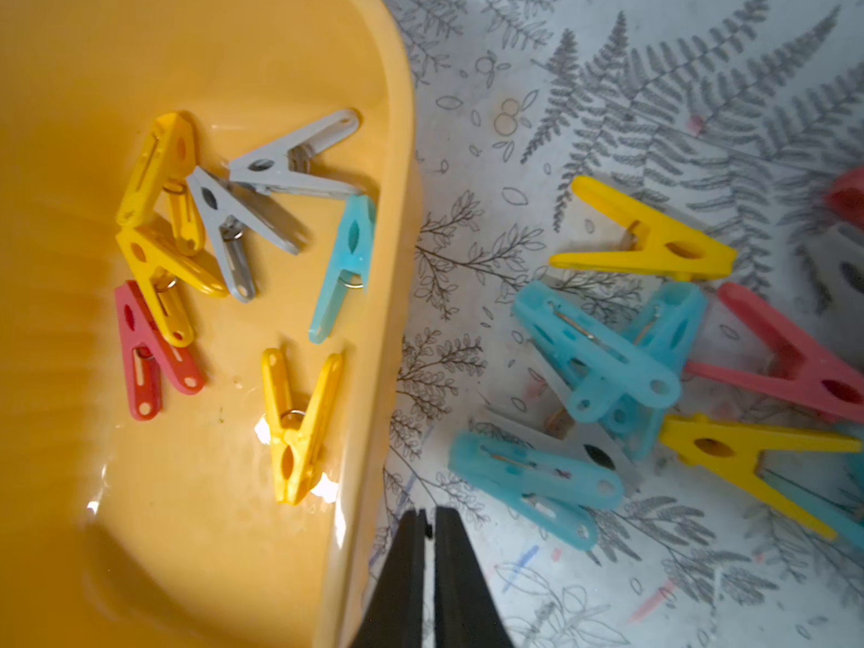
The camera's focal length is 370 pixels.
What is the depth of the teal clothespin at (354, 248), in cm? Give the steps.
Physical size ≈ 4.9 cm
Opposite edges: (333, 324), (369, 198)
Apparent size = √((369 - 333)² + (324 - 198)²) = 131 px
Depth = focal length × physical size / apparent size = 370 × 4.9 / 131 = 13.8 cm
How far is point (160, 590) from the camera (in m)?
0.166
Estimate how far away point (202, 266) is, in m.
0.163
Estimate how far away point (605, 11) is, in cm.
13.8
